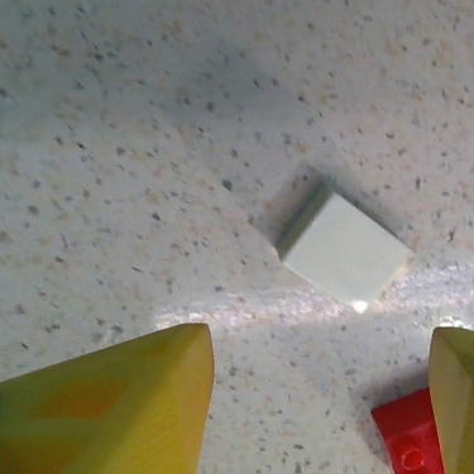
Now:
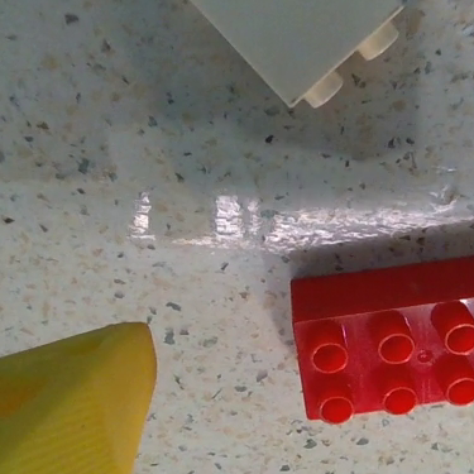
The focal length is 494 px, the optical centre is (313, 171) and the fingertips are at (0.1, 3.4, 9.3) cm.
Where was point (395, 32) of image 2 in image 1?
[409, 266]
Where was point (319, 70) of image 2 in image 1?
[372, 291]
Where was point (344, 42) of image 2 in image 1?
[385, 276]
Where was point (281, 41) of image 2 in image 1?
[350, 284]
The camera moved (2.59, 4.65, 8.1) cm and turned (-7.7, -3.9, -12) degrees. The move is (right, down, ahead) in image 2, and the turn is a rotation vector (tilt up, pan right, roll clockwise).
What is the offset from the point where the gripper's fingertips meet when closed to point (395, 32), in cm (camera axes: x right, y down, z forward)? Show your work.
In image 1: (409, 266)
Lens distortion: small
Corrected for the turn = (409, 266) rotated by (7.7, 3.9, 12) degrees = (427, 221)
Shift in y = 221 - 32 = 189 px
Pixels from centre = 221 - 171 = 50 px
Depth = (focal length · move down - pixels from centre · move ahead) / shift = (494 · 4.65 - 50 · 8.1) / 189 = (2297.1 - 405) / 189 = 1892.1 / 189 = 10.0 cm
Right of the camera = (x - centre x) · depth / focal length = (395 - 313) · 10.0 / 494 = 1.7 cm
Down from the camera = (y - centre y) · depth / focal length = (32 - 171) · 10.0 / 494 = -2.8 cm
Offset = (right, down, depth) - fingertips = (1.7, -2.8, 10.0) - (0.1, 3.4, 9.3) = (1.6, -6.2, 0.7) cm
Would closing now pinch that exact spot? no
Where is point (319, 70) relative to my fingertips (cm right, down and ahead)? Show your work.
In image 1: (372, 291)
Lens distortion: small
Corrected for the turn = (372, 291) rotated by (7.7, 3.9, 12) degrees = (385, 237)
Shift in y = 237 - 70 = 167 px
Pixels from centre = 237 - 171 = 66 px
Depth = (focal length · move down - pixels from centre · move ahead) / shift = (494 · 4.65 - 66 · 8.1) / 167 = (2297.1 - 534.6) / 167 = 1762.5 / 167 = 10.6 cm
Right of the camera = (x - centre x) · depth / focal length = (319 - 313) · 10.6 / 494 = 0.1 cm
Down from the camera = (y - centre y) · depth / focal length = (70 - 171) · 10.6 / 494 = -2.2 cm
Offset = (right, down, depth) - fingertips = (0.1, -2.2, 10.6) - (0.1, 3.4, 9.3) = (0.0, -5.6, 1.3) cm
Would closing now pinch that exact spot? no
